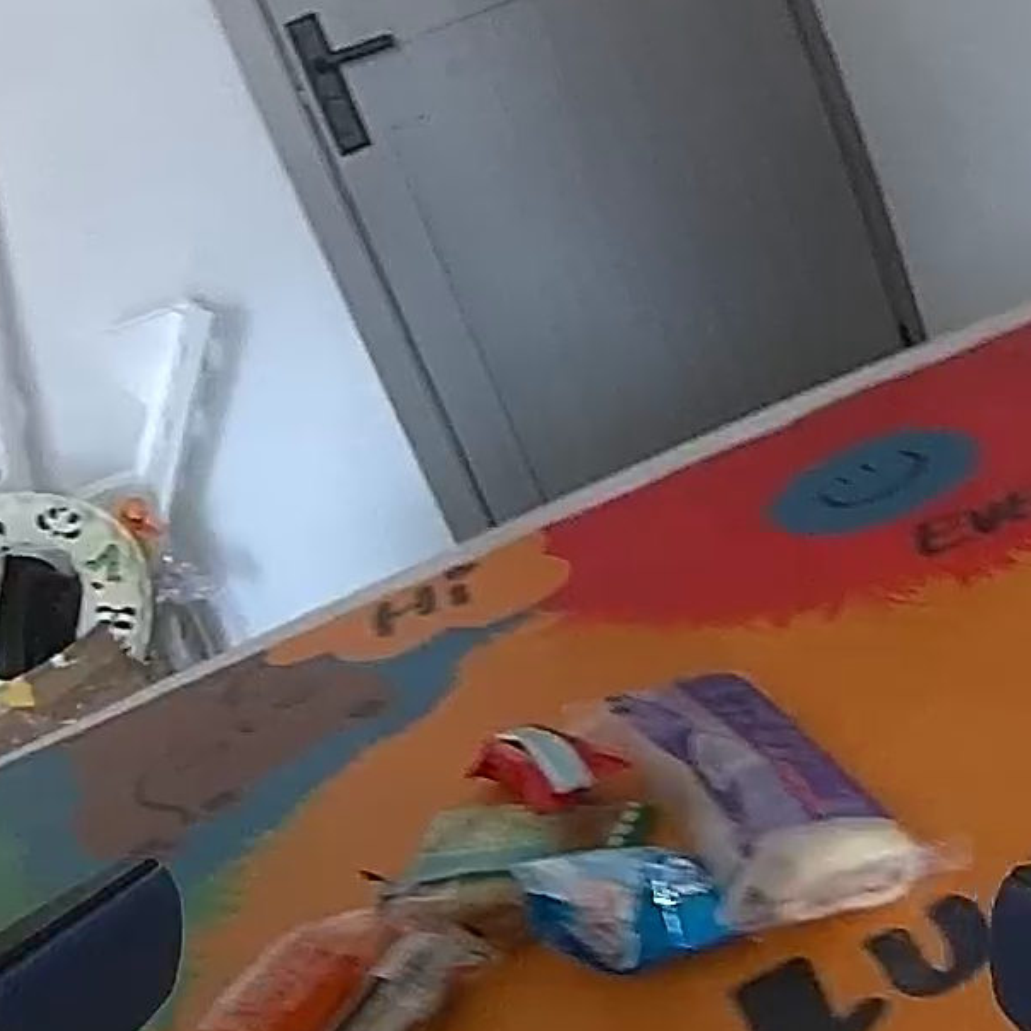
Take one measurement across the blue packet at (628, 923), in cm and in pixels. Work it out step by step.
Actual span: about 3.2 cm
Endpoints: (613, 849), (638, 971)
Apparent span = sqrt((638 - 613)^2 + (971 - 849)^2) = 125 px
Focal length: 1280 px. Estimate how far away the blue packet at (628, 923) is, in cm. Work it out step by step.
Distance from the camera = focal length * actual span / apparent span = 1280 * 3.2 / 125 = 32.8 cm
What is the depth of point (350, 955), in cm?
35.3
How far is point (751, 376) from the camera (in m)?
2.113
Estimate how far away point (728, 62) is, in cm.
191.6
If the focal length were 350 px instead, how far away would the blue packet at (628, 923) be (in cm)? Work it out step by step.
Distance from the camera = focal length * actual span / apparent span = 350 * 3.2 / 125 = 9.0 cm
